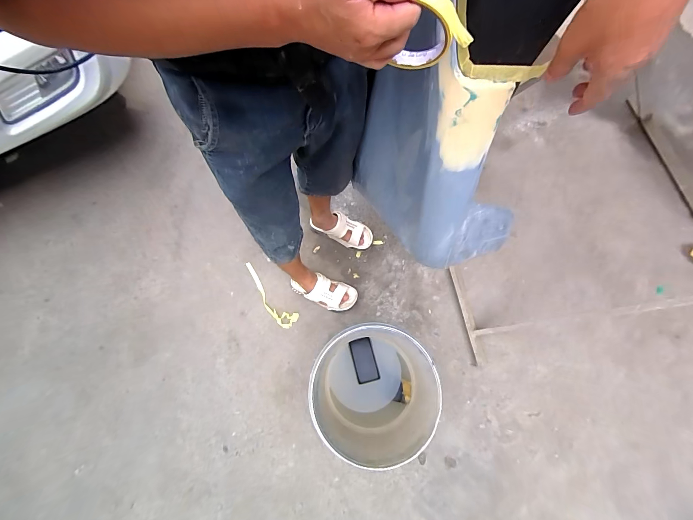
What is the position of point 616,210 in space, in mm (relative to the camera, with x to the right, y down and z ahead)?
(1042, -190, 1143)

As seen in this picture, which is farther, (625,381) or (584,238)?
(584,238)

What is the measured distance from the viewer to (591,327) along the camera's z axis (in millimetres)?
1038

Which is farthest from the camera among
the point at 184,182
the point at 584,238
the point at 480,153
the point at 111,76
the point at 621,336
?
the point at 184,182

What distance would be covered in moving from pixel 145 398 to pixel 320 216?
0.84 metres

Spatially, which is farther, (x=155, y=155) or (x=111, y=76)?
(x=155, y=155)

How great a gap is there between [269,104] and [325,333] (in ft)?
2.64

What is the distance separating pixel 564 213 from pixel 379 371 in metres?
0.95

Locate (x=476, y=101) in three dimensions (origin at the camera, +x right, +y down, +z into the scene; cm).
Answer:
(15.6, -18.9, 35.3)

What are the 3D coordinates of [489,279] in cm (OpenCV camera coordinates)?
(52.8, 7.4, 109.4)

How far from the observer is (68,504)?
0.89m

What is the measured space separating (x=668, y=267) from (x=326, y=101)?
138.9cm

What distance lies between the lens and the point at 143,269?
3.706 ft

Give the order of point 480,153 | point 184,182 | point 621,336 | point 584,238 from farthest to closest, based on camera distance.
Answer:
point 184,182 → point 584,238 → point 621,336 → point 480,153

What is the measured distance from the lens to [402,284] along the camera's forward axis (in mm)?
1099

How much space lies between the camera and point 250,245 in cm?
115.5

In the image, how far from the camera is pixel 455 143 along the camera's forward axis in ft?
1.30

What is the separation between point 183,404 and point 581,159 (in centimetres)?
175.2

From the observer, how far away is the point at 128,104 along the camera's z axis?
135.8cm

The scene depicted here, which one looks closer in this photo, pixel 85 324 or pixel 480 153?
pixel 480 153

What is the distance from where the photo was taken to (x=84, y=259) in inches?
44.68

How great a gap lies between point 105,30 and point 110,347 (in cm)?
111.6

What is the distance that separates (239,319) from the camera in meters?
1.07
